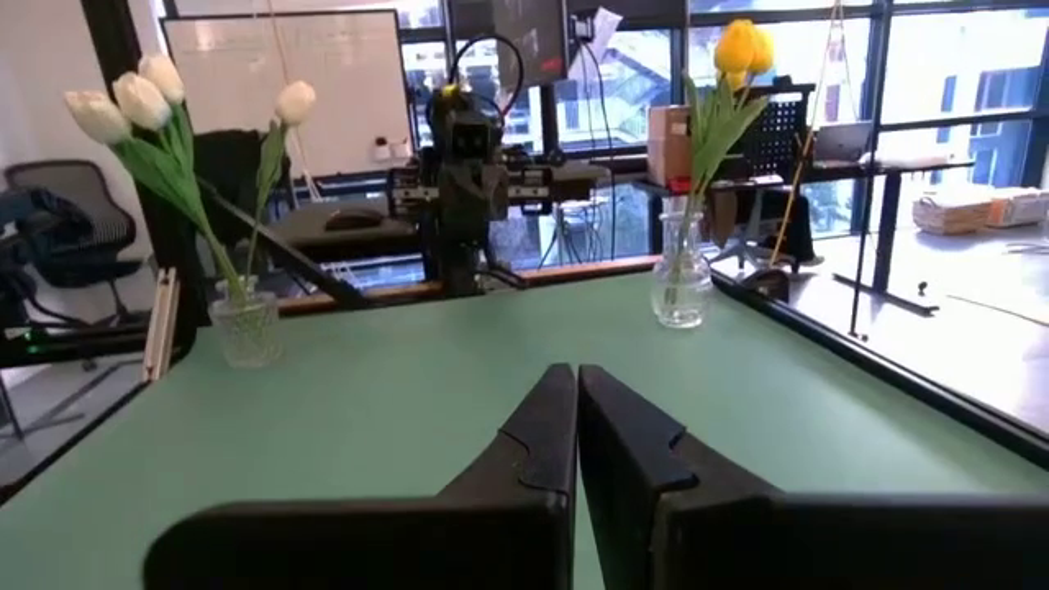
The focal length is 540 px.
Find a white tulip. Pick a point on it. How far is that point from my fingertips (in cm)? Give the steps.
Where the fingertips would meet: at (587, 387), depth ~ 10.9 cm
White tulip: at (140, 99), depth ~ 44.2 cm
Forward = object depth - fingertip depth = 44.2 - 10.9 = 33.3 cm
Right of the fingertips ~ -34.1 cm
Down from the fingertips ~ -18.3 cm
Straight-line distance = sqrt(forward**2 + right**2 + down**2) = sqrt(33.3**2 + (-34.1)**2 + (-18.3)**2) = 51.1 cm
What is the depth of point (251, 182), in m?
2.109
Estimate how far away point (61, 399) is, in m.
2.518
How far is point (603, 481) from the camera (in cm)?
8.3
